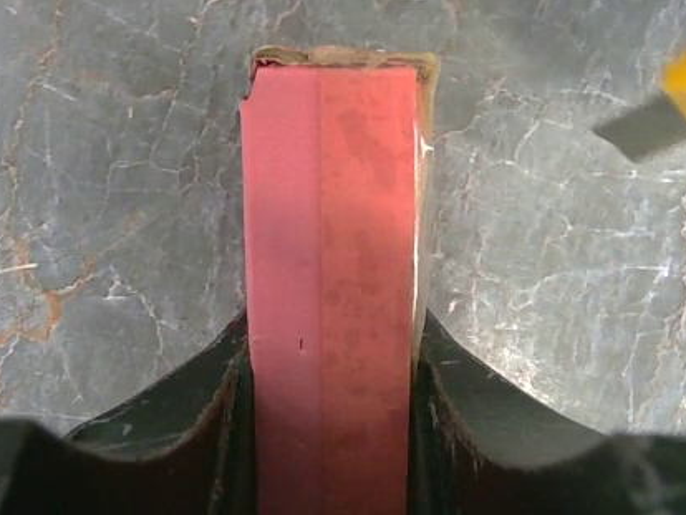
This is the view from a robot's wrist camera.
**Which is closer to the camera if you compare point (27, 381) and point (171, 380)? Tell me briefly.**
Point (171, 380) is nearer the lens.

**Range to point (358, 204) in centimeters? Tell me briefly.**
I'd say 9.1 centimetres.

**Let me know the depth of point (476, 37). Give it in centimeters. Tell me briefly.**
Maybe 16.1 centimetres.

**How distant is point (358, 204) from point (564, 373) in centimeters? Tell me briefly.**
It comes to 11.5 centimetres.

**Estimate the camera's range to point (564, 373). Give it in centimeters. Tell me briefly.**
Roughly 18.2 centimetres.

